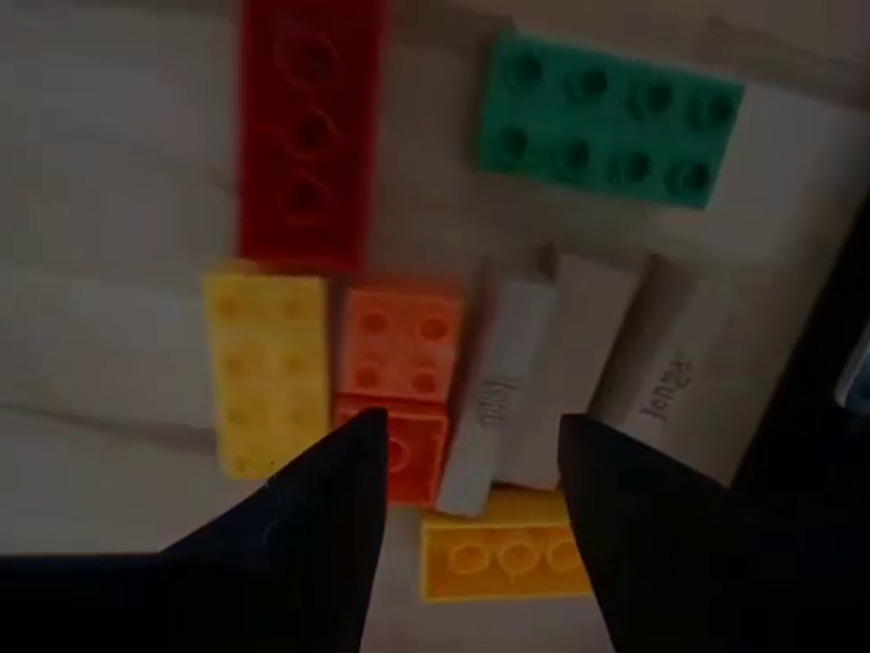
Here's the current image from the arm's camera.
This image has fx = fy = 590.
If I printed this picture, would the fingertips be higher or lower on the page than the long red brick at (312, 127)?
In the picture, the fingertips appear lower than the long red brick at (312, 127).
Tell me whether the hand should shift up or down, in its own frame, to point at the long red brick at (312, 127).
The gripper should go up.
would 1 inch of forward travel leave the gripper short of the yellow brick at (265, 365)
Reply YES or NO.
YES
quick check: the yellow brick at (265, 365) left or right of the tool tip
That's left.
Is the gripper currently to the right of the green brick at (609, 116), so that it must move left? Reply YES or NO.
NO
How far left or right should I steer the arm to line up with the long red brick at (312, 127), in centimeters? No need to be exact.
That's 4 centimeters to the left.
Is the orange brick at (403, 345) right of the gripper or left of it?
Going by the photo, left.
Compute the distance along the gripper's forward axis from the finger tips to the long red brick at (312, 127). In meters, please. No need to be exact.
That'd be 0.05 meters.
